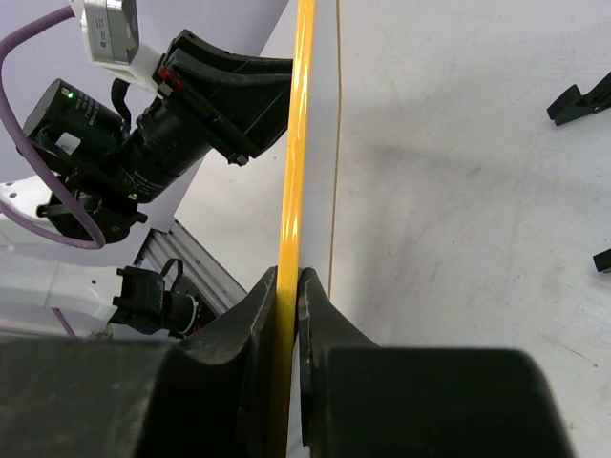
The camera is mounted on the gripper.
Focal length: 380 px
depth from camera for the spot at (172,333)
0.611 m.
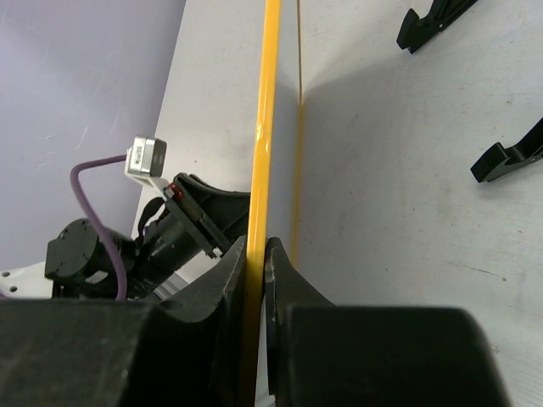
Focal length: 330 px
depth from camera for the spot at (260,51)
0.519 m.
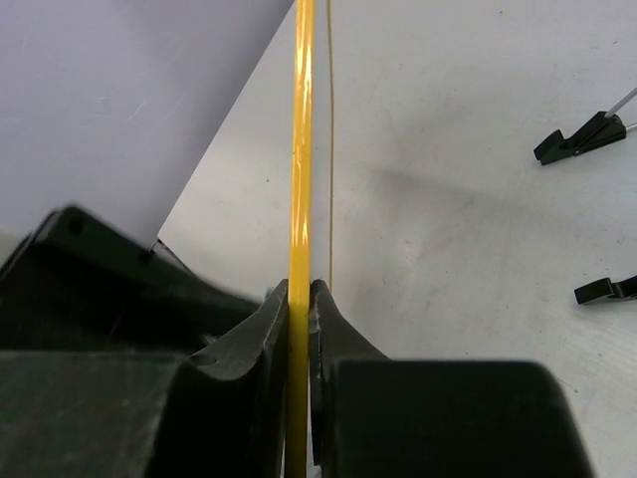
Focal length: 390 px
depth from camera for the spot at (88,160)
0.750 m.
